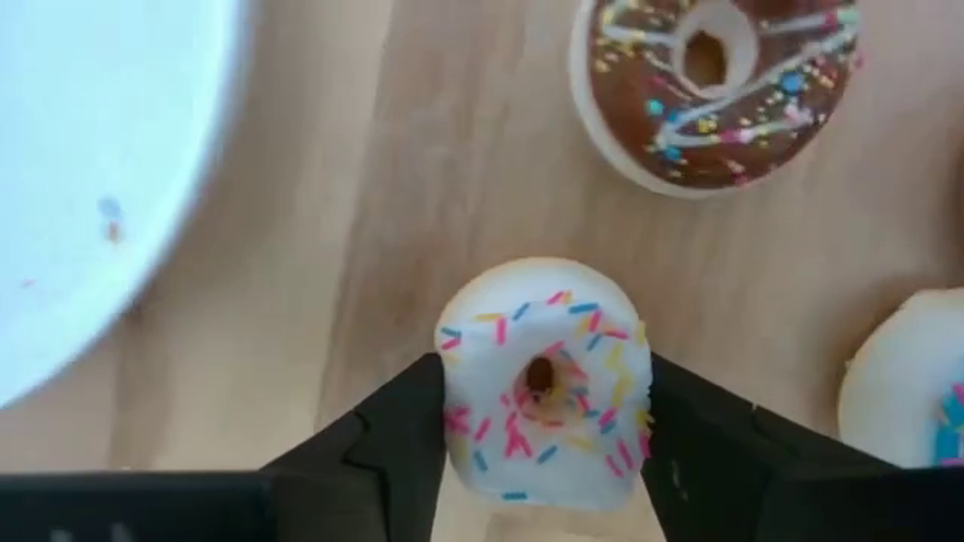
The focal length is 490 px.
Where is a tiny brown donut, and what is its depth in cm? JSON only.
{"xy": [711, 77], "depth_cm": 8.8}
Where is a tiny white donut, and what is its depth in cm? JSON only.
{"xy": [539, 333], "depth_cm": 9.6}
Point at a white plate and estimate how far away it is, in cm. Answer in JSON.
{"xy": [118, 66], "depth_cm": 9.3}
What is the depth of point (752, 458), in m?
0.061
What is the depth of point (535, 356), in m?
0.097
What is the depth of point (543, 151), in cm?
10.3
